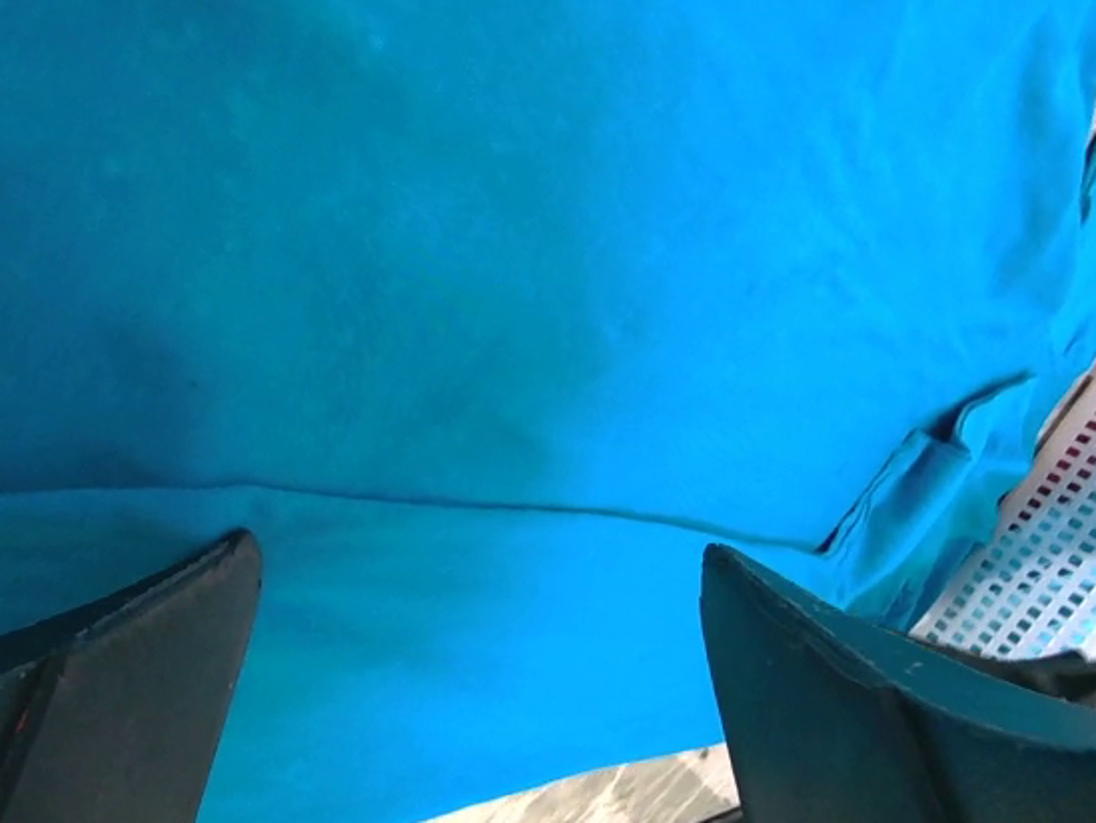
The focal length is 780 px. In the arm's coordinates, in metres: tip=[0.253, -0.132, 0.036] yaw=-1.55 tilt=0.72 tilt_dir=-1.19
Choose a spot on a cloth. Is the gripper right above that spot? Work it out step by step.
Cloth: at (500, 294)
Spot straight below the gripper: (390, 482)
Offset right in the picture ≈ 0.028 m
Offset up in the picture ≈ 0.035 m
Picture right, in the arm's axes = (cos(yaw), sin(yaw)) = (cos(-1.55), sin(-1.55)) = (0.021, -1.000)
Picture up, in the arm's axes = (-sin(yaw), cos(yaw)) = (1.000, 0.021)
Move = offset right × picture right + offset up × picture up = 0.028 × (0.021, -1.000) + 0.035 × (1.000, 0.021) = (0.036, -0.027) m
Goal = tip + move = (0.253, -0.132) + (0.036, -0.027) = (0.289, -0.159) m
Length of the move = √(0.036² + (-0.027)²) = 0.045 m
Lined up (within 0.02 m)? 0.045 ≥ 0.02, so no
